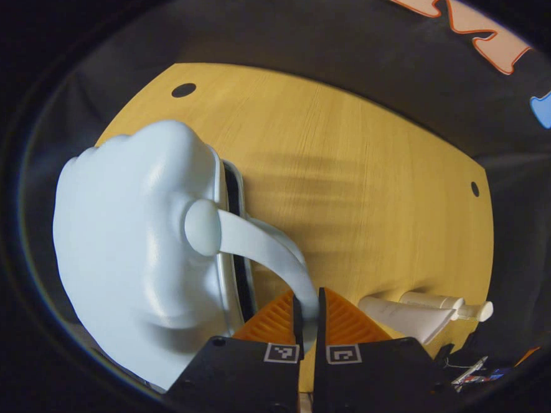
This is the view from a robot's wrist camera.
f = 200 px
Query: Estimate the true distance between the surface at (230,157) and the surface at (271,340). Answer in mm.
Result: 227 mm
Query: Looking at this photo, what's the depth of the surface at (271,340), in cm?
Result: 8.1 cm
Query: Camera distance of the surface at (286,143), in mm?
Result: 259 mm
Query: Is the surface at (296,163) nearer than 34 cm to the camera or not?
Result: yes
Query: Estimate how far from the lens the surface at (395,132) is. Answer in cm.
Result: 30.0 cm
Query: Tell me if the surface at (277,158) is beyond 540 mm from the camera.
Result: no
